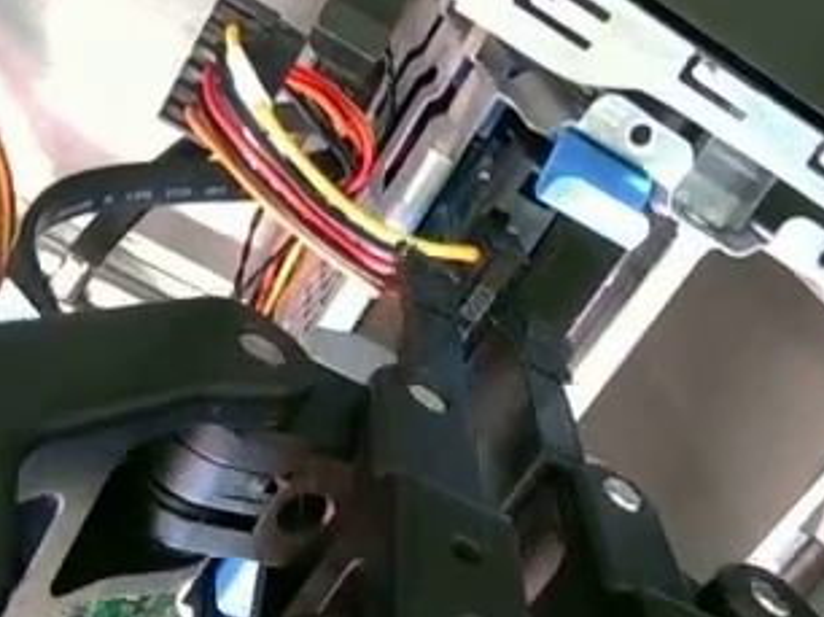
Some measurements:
Q1. Tell me the width of the blue carrier in the real world. Answer in inches. Leave out the unit.
A1. 0.6

